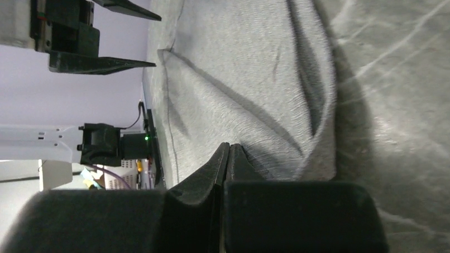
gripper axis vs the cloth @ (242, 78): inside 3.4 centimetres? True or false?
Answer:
true
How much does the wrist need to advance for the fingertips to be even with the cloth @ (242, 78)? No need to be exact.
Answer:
roughly 5 centimetres
